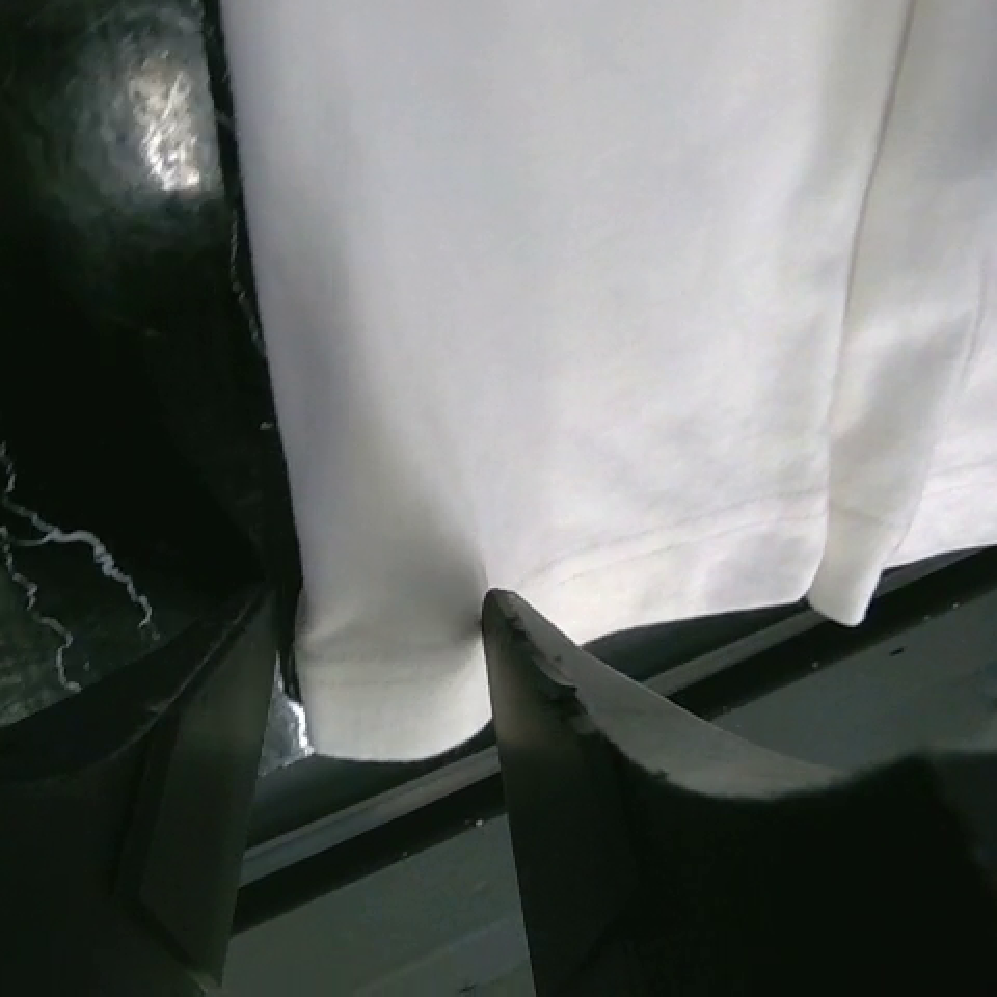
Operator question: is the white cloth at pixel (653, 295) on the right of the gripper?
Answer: Yep.
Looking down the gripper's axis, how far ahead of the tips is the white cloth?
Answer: About 48 millimetres.
